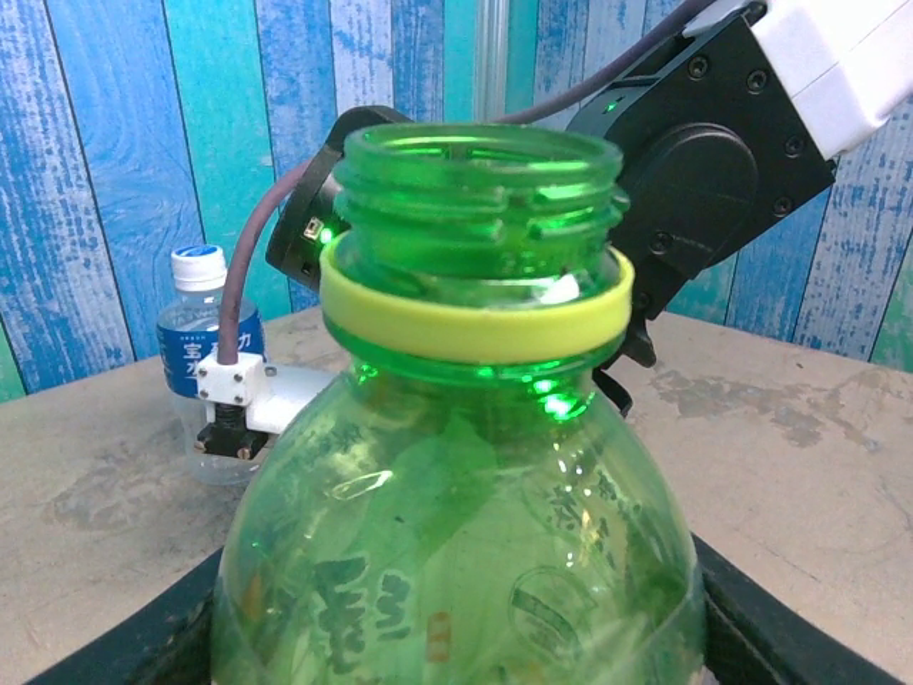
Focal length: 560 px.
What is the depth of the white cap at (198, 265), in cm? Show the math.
Real span: about 2.7 cm
Endpoints: (196, 246), (202, 290)
Span in the image = sqrt((202 - 196)^2 + (290 - 246)^2) = 44 px
Depth = focal length * real span / span in the image = 560 * 2.7 / 44 = 34.4 cm
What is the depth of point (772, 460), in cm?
42.0
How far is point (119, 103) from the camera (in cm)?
50.5
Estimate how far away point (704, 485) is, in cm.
39.2
